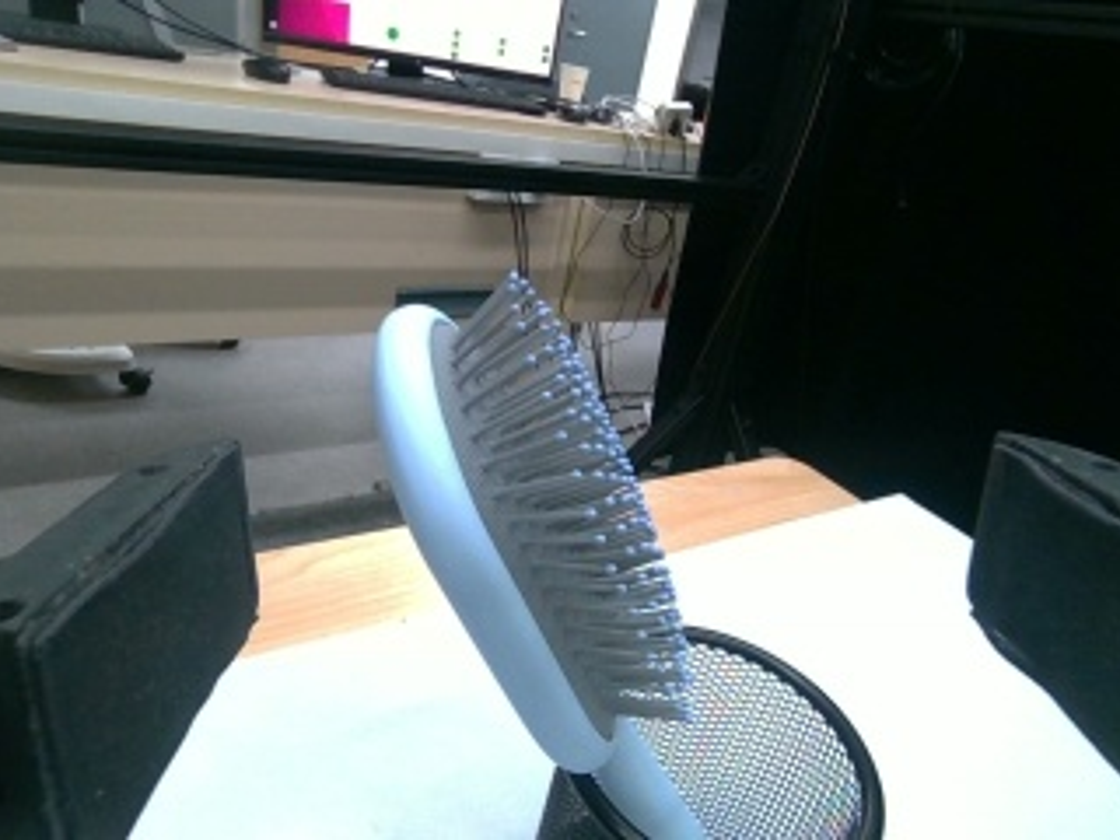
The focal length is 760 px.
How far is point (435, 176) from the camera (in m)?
1.033
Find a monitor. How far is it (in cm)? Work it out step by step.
Position in the image: (467, 36)
Opposite edges: (281, 42), (554, 42)
Span in the image = 554 − 281 = 273 px
True span ≈ 57.0 cm
Depth = focal length × true span ÷ span in the image = 760 × 57.0 ÷ 273 = 158.7 cm
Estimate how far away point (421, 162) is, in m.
1.016
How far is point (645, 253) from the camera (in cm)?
168.1
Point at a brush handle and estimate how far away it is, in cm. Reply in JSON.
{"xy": [638, 785], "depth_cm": 18.5}
